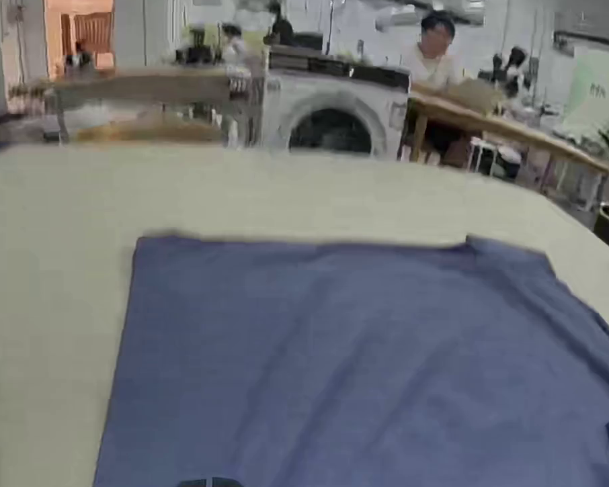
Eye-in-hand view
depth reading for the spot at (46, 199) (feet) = 1.7
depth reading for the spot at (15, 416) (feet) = 0.6
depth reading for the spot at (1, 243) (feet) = 1.3
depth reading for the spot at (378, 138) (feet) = 5.2
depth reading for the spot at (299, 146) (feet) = 5.1
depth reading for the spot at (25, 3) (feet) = 13.7
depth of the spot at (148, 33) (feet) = 16.9
